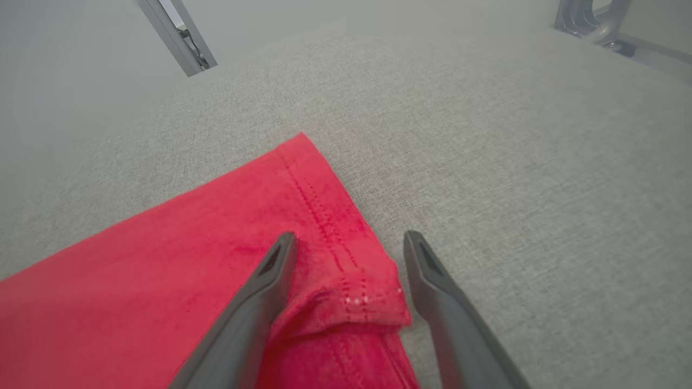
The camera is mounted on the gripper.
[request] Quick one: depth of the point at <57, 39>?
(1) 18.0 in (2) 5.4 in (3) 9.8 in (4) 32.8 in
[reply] 1
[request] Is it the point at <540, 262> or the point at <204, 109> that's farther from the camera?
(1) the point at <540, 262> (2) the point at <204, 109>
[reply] 2
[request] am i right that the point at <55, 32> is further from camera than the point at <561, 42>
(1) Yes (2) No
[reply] 1
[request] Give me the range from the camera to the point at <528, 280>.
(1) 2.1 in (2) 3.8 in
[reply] 2
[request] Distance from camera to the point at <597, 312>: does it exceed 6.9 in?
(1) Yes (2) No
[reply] 2
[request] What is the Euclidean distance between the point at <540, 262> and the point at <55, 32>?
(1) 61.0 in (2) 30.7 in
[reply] 2
